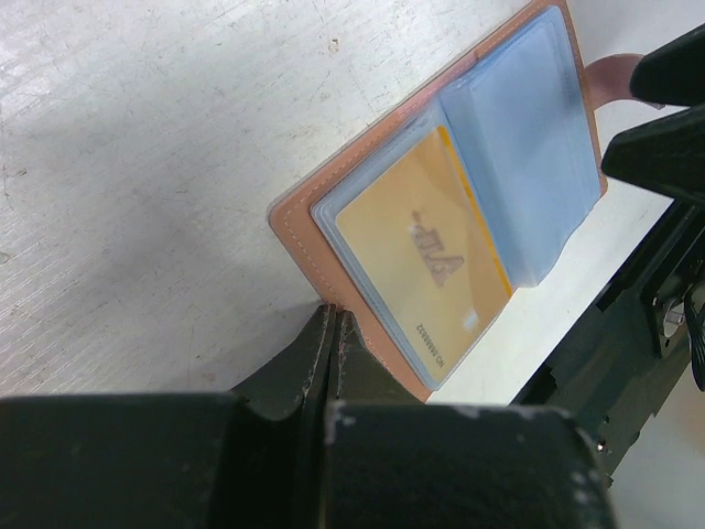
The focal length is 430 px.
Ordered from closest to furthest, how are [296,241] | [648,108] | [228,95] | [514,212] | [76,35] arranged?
[76,35]
[228,95]
[296,241]
[514,212]
[648,108]

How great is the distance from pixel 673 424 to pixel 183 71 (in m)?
0.457

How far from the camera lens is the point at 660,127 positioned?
116mm

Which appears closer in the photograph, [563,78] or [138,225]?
[138,225]

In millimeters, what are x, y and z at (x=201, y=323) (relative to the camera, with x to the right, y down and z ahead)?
(-44, 16, 129)

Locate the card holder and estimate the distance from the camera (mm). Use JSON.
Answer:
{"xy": [364, 171], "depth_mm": 147}

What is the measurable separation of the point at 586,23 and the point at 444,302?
0.480ft

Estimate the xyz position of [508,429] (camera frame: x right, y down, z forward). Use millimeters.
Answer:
(12, 12, 32)

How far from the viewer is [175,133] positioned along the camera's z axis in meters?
0.114

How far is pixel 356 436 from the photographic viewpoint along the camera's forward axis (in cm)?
3.2

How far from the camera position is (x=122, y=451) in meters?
0.031

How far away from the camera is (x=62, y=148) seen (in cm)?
10.1

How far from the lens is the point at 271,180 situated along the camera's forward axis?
0.131 m

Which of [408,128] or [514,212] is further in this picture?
[514,212]

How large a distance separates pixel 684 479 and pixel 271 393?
531mm

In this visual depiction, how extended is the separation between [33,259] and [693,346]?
370 mm

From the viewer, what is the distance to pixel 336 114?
13.9cm

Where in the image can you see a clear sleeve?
[336,226]

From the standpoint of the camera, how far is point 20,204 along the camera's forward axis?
0.099 meters
